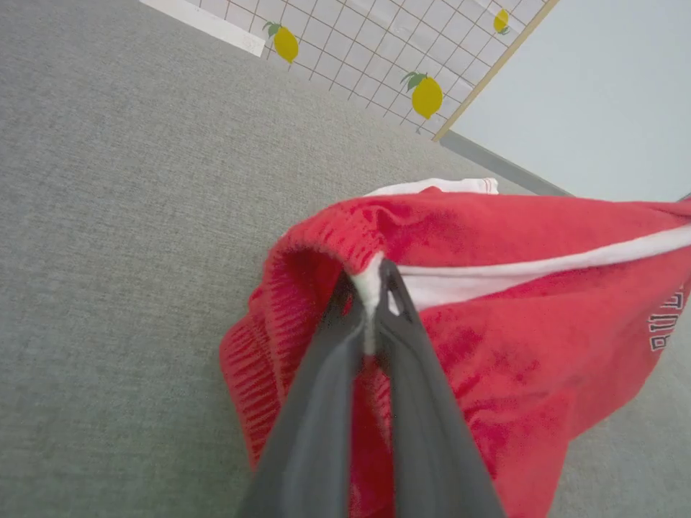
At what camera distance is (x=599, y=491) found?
0.689 feet

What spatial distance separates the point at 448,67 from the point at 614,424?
0.76 m

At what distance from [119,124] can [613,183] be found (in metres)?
1.59

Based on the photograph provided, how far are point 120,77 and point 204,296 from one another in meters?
0.15

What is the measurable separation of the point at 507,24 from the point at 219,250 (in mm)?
808

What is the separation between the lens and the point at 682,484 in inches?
9.95

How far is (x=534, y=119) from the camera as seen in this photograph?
1.07 metres

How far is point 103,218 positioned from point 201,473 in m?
0.11

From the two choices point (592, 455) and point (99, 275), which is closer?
point (99, 275)

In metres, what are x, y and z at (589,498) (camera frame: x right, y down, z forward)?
(0.144, 0.141, 0.203)

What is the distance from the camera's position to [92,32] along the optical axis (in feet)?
0.71

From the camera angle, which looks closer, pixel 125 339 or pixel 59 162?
pixel 125 339

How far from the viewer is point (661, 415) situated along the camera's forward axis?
28.3cm

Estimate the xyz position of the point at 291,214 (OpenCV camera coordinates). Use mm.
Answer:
(-32, -26, 205)

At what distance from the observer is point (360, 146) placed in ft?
0.94

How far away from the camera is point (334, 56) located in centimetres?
75.7

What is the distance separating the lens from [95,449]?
0.382 feet

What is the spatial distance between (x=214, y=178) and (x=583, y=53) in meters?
1.12

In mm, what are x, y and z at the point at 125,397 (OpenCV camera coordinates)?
(-78, 49, 127)

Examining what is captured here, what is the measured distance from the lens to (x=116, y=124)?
0.603 feet

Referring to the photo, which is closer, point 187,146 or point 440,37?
point 187,146

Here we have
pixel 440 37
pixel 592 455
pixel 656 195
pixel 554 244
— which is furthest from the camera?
pixel 656 195

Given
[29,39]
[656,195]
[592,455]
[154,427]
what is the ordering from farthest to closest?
[656,195], [592,455], [29,39], [154,427]
